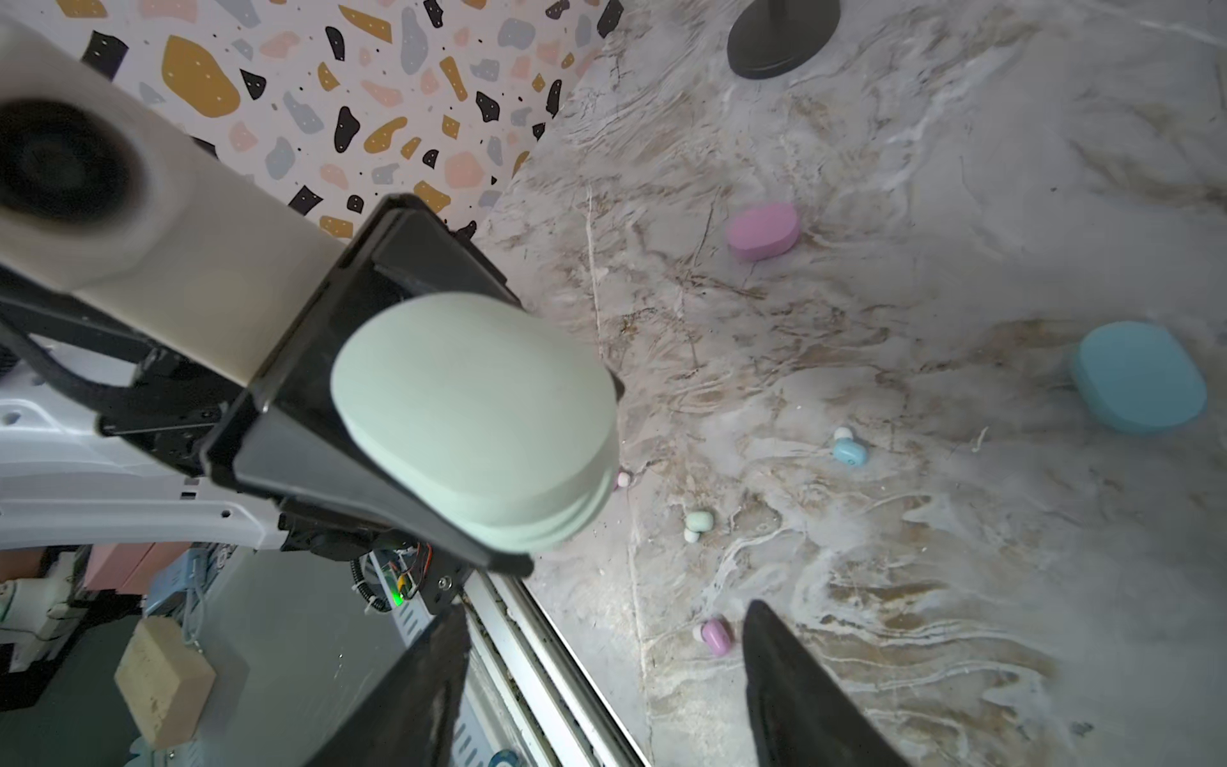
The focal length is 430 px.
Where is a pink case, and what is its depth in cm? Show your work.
Position in the image: (763, 232)
Endpoints: (757, 206), (770, 257)
Apparent size = sqrt((770 - 757)^2 + (257 - 206)^2) = 53 px
Real size ≈ 4.7 cm
Depth = focal length * real size / apparent size = 430 * 4.7 / 53 = 38.1 cm
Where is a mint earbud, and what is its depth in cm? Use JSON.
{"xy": [696, 524], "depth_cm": 33.7}
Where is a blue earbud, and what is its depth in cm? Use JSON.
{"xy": [848, 452], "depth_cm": 30.3}
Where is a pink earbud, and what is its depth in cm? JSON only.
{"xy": [714, 637], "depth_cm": 30.6}
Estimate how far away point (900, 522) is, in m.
0.29
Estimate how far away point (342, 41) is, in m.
0.51
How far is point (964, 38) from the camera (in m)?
0.38
